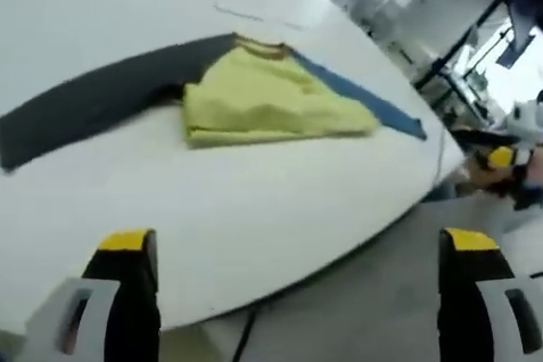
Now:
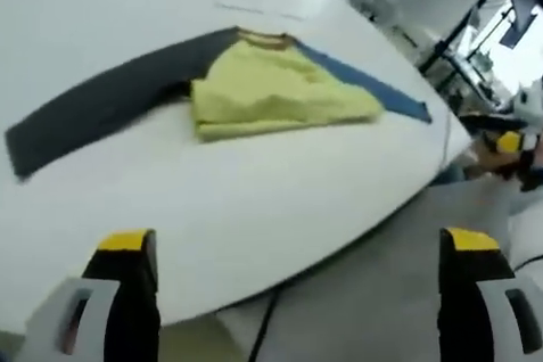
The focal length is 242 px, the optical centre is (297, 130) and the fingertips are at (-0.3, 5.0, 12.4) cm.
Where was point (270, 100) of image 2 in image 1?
[265, 110]
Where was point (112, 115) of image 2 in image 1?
[98, 114]
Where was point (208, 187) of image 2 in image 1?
[198, 194]
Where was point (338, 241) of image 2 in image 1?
[334, 252]
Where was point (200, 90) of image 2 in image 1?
[194, 95]
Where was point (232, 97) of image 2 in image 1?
[227, 102]
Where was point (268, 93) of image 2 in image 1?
[263, 102]
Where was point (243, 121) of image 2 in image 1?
[236, 130]
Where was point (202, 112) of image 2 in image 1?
[195, 116]
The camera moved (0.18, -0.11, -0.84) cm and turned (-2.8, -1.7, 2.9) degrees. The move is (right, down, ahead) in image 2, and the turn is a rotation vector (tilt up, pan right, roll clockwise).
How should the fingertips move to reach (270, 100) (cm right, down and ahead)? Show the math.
Same point in image 1: (265, 110)
Lens distortion: small
With the camera's turn undone = (265, 110) rotated by (2.8, 1.7, -2.9) degrees = (271, 100)
Disparity in x = 271 - 270 = 1 px, too small to triangulate
Depth by eye ≈ 33.5 cm
Right of the camera = (x - centre x) · depth / focal length = (270 - 297) · 33.5 / 242 = -3.7 cm
Down from the camera = (y - centre y) · depth / focal length = (100 - 130) · 33.5 / 242 = -4.2 cm
Offset = (right, down, depth) - fingertips = (-3.7, -4.2, 33.5) - (-0.3, 5.0, 12.4) = (-3.4, -9.2, 21.1) cm
Between the fingers? no
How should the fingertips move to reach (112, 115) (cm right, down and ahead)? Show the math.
Same point in image 1: (98, 114)
Lens distortion: too large to triangulate
Depth by eye ≈ 23.7 cm
Right of the camera ≈ -23.1 cm
Down from the camera ≈ -1.9 cm
Offset = (right, down, depth) - fingertips = (-23.1, -1.9, 23.7) - (-0.3, 5.0, 12.4) = (-22.8, -6.9, 11.3) cm
Between the fingers? no
